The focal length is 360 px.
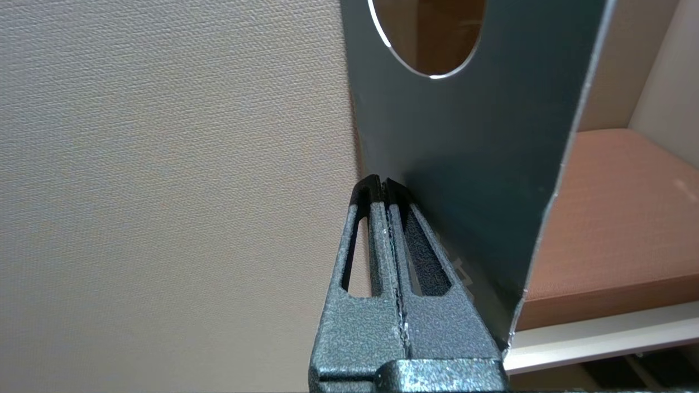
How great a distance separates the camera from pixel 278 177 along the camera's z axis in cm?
18.1

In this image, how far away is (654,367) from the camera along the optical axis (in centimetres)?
82.6

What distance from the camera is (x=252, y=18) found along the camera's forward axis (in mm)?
139

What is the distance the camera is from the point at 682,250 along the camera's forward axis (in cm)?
58.4

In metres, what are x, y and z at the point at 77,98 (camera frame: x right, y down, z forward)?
(-0.110, -0.040, 0.145)

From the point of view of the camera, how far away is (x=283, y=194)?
0.19 meters

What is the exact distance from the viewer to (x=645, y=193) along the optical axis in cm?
70.3

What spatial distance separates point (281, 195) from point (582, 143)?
35.63 inches

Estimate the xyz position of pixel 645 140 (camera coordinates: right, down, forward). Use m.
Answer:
(0.694, -0.130, 0.840)

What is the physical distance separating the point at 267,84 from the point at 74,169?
96mm

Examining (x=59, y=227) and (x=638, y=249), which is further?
(x=638, y=249)

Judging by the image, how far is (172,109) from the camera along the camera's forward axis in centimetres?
15.4

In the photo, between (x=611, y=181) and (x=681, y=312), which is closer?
(x=681, y=312)

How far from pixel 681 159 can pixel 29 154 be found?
3.452ft

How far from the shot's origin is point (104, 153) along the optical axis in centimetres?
16.0

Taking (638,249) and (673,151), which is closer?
(638,249)

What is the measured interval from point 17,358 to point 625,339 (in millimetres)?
742

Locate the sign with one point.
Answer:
[465,142]
